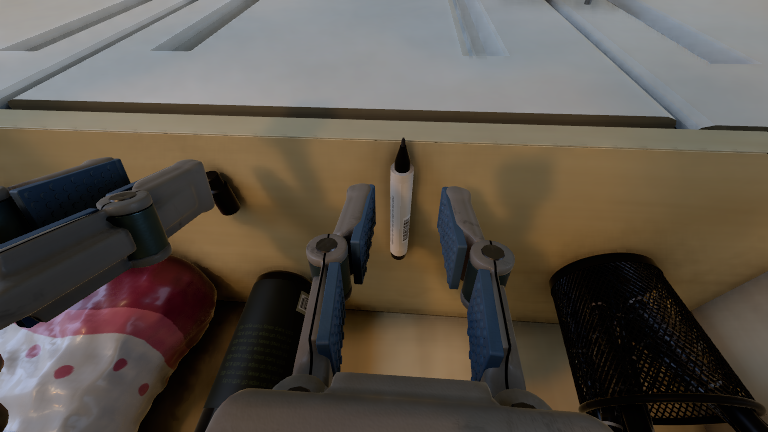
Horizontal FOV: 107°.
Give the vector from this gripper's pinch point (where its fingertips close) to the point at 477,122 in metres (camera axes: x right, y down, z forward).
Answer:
(0.048, -0.062, 0.046)

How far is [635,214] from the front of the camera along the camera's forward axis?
19.1cm

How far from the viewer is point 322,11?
0.322 m

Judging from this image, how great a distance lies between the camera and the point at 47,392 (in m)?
0.204

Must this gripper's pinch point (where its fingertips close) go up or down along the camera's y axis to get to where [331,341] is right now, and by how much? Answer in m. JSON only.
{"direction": "down", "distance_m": 0.030}

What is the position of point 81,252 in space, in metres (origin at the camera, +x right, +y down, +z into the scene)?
(-0.091, 0.011, 0.087)

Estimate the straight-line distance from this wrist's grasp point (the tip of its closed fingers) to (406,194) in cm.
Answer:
4.3

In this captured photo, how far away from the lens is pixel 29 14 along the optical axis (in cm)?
32.9

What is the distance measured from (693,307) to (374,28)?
41.2 cm

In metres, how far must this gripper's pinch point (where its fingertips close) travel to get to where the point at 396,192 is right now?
0.043

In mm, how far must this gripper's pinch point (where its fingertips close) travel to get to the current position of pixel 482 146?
66

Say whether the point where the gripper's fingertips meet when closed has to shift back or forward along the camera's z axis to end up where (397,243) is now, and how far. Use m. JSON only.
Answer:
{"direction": "forward", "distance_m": 0.078}

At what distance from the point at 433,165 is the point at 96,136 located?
0.677 ft

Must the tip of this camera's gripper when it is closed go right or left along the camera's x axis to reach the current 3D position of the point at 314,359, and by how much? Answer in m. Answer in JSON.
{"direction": "left", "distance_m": 0.029}

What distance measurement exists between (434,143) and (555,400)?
28.9 cm

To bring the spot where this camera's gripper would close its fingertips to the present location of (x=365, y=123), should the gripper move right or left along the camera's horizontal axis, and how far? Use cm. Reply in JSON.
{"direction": "left", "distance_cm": 2.2}

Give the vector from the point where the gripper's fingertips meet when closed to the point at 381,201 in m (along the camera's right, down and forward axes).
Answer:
(-0.013, -0.013, 0.064)

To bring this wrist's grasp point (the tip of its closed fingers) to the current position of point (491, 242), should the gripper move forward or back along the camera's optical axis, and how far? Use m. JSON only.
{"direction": "back", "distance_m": 0.032}

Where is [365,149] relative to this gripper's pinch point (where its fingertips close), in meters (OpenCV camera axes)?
(-0.022, -0.042, 0.032)

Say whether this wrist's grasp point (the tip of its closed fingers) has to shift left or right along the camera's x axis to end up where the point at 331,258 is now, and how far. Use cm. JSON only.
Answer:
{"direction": "left", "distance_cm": 2.9}
